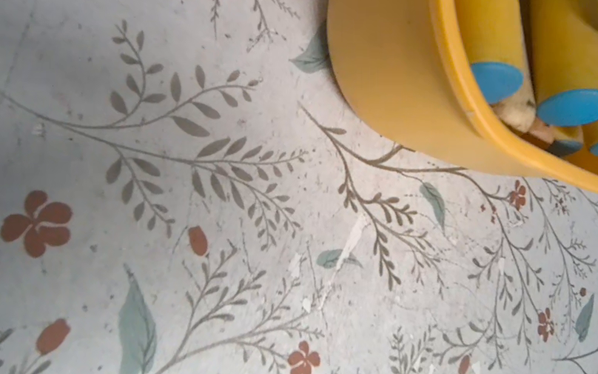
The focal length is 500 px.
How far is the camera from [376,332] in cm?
20.9

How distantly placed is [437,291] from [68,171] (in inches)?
6.62

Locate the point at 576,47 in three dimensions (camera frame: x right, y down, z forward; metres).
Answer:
(0.104, -0.049, 0.191)

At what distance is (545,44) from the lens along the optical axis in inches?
7.72

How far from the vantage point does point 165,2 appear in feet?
0.51

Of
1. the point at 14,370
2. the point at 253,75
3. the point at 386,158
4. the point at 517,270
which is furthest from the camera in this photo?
the point at 517,270

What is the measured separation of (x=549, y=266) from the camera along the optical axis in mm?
297

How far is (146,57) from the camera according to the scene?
151 mm

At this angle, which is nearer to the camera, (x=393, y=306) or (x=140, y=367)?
(x=140, y=367)

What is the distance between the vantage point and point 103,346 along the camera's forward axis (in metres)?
0.14

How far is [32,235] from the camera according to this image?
131 mm

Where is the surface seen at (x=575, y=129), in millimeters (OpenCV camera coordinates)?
(114, -23, 210)

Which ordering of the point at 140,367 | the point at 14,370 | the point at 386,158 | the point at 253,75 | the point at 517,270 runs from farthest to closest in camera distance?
the point at 517,270 > the point at 386,158 > the point at 253,75 > the point at 140,367 > the point at 14,370

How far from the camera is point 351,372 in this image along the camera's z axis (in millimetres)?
200

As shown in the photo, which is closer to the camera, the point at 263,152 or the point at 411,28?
the point at 411,28

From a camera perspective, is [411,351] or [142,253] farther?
[411,351]

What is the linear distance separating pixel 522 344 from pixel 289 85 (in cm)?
19.5

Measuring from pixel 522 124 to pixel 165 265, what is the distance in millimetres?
139

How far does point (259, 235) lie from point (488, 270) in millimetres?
141

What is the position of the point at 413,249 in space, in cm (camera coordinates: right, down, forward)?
(5.1, 2.6, 22.5)

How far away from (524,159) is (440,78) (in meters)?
0.04

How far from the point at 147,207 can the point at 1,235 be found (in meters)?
0.04

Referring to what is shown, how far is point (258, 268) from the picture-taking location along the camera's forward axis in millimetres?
174
